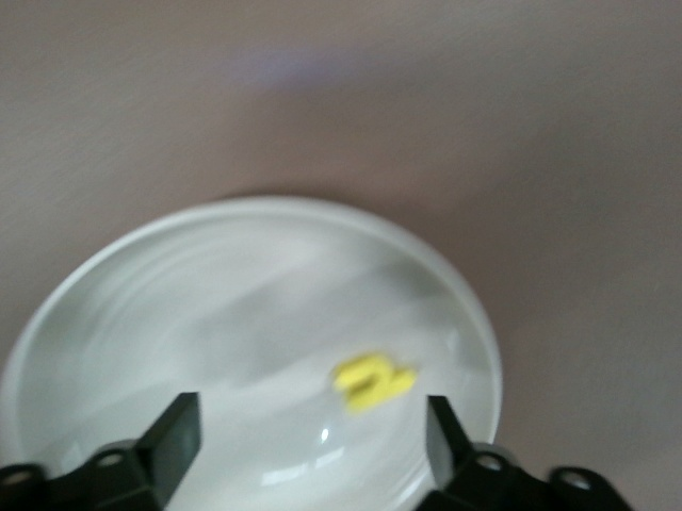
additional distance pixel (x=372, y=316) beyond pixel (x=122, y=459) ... 76 mm
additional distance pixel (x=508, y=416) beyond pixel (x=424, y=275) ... 49 mm
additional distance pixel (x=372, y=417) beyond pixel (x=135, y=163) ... 46 mm
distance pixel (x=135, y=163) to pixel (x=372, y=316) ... 114 mm
